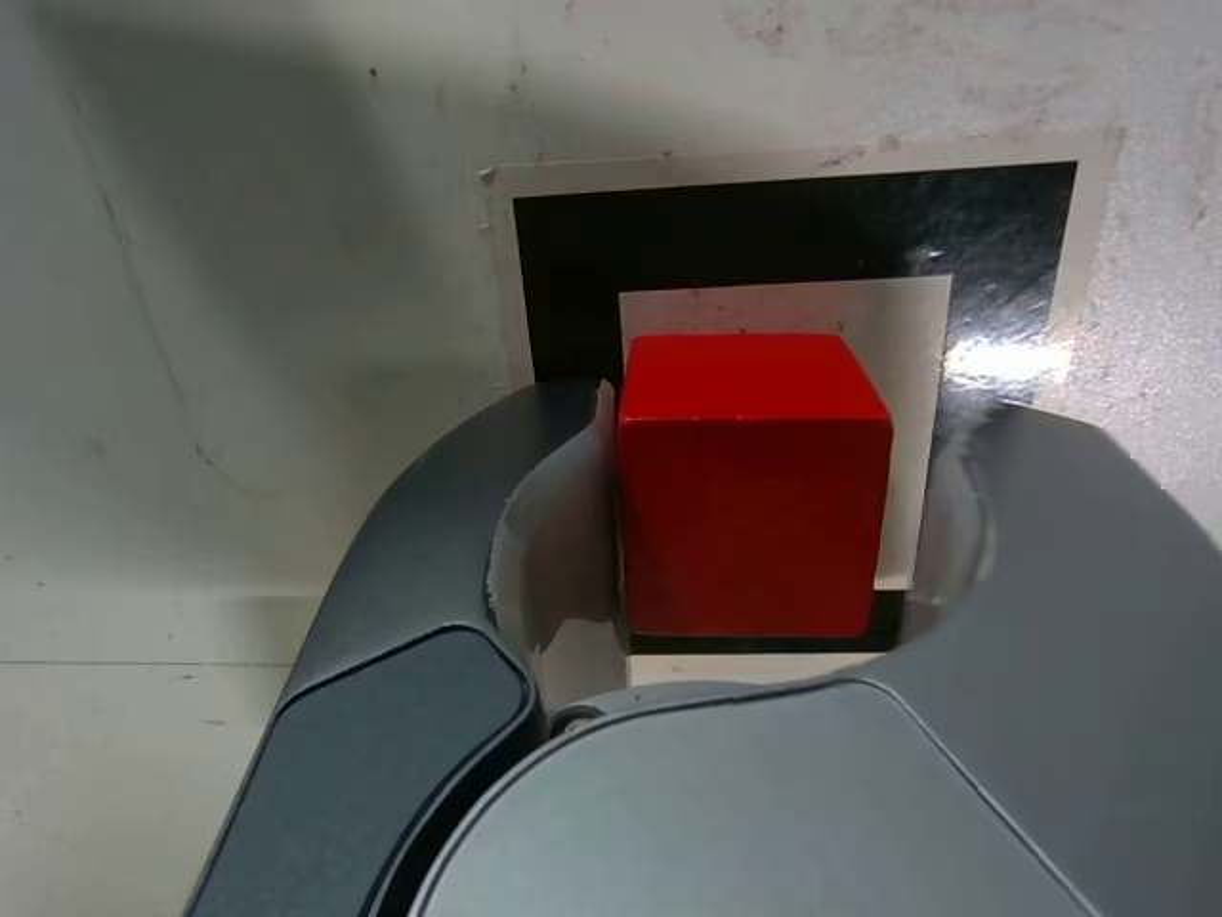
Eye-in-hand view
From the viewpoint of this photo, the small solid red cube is 107mm away.
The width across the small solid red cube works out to 38mm.
